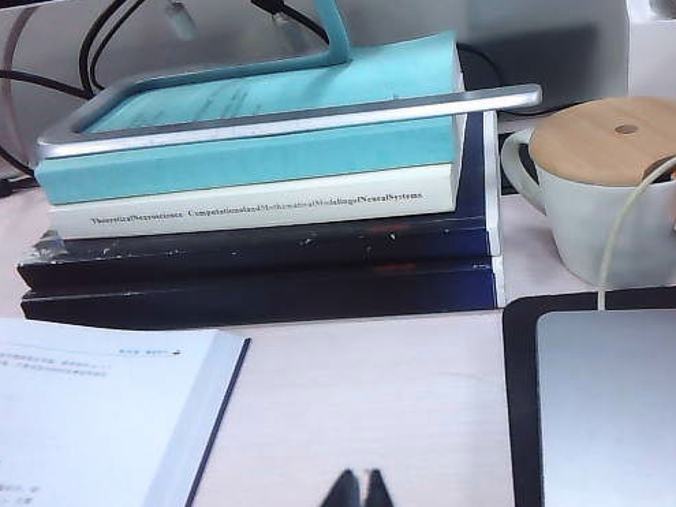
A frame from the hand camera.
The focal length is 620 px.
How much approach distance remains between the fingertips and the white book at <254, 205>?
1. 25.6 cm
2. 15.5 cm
1. 25.6 cm
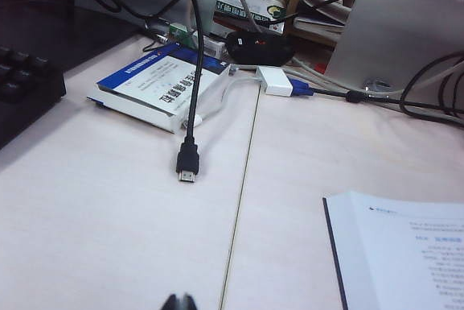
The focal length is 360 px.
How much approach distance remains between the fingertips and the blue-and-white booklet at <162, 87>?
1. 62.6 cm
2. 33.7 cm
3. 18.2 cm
2. 33.7 cm
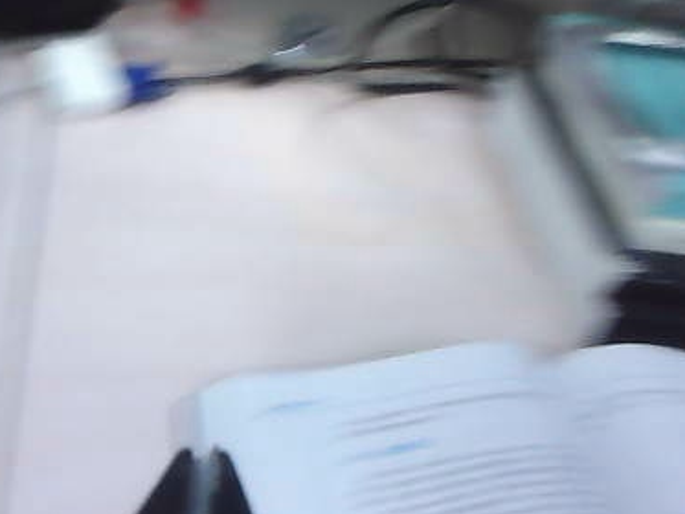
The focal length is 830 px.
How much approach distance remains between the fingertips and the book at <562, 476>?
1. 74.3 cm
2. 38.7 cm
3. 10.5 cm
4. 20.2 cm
4. 20.2 cm
